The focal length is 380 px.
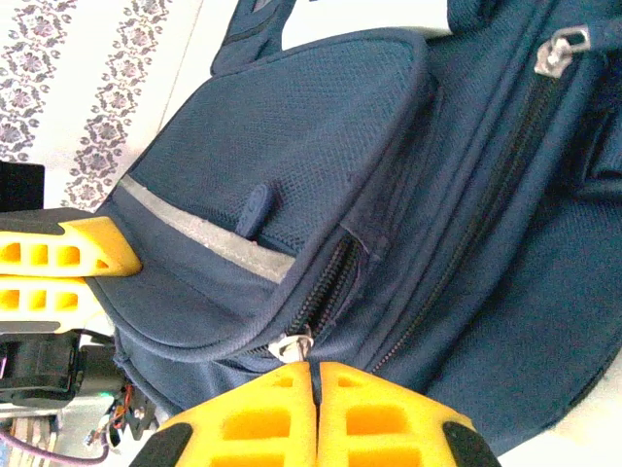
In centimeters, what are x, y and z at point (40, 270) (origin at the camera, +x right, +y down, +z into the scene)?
(-12.5, 1.5, 17.4)

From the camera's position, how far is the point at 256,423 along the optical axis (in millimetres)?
72

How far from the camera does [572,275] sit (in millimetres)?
153

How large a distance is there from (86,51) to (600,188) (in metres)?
0.770

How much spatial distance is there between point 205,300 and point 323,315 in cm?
5.9

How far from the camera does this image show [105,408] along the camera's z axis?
1.686 ft

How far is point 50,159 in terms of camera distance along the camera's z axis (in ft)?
2.174

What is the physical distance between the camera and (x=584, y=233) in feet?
0.502

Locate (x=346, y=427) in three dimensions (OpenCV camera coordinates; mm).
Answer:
(6, 33, 65)

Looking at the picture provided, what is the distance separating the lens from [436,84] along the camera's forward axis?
145mm

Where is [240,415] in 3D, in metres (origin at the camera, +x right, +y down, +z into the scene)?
(-0.013, 0.033, 0.070)

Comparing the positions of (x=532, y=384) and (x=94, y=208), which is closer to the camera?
(x=532, y=384)

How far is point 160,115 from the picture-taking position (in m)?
0.746

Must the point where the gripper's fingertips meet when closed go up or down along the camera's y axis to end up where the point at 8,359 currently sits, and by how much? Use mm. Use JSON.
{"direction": "down", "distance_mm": 96}

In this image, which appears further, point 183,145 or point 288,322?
point 183,145

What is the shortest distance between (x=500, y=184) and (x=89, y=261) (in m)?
0.183

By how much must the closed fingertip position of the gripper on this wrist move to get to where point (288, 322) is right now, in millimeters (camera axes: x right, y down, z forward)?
(-8, -9, 24)

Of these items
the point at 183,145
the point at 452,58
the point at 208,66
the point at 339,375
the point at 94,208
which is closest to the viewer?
the point at 339,375

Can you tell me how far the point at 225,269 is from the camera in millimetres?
156

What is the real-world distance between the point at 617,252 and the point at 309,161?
0.406 feet

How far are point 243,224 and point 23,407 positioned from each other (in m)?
0.437

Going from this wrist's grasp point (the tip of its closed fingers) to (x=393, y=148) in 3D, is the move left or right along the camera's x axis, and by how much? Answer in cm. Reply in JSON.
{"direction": "right", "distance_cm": 2.7}

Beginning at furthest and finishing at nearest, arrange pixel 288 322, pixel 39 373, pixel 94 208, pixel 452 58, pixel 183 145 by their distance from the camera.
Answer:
pixel 94 208 > pixel 39 373 > pixel 183 145 > pixel 452 58 > pixel 288 322

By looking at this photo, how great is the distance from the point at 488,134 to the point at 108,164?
2.430 ft

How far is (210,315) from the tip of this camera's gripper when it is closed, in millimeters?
64

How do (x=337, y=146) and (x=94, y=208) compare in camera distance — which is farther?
(x=94, y=208)

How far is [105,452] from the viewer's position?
0.502m
